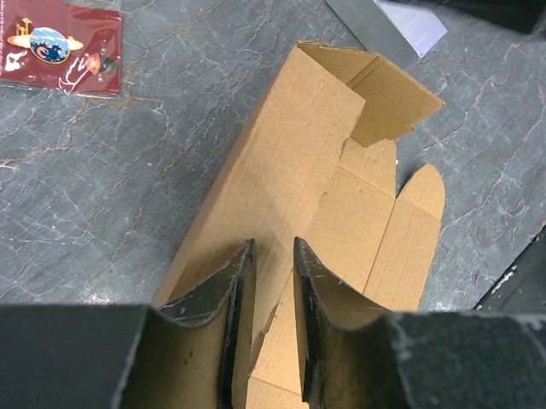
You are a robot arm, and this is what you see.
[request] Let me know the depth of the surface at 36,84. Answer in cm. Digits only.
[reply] 20.4
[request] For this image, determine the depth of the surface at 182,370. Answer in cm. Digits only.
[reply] 4.7
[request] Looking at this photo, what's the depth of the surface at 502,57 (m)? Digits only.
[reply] 0.354
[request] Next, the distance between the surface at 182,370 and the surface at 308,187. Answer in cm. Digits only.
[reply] 12.7
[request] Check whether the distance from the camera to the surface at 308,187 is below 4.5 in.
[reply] no
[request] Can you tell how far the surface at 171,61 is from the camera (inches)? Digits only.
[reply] 9.4
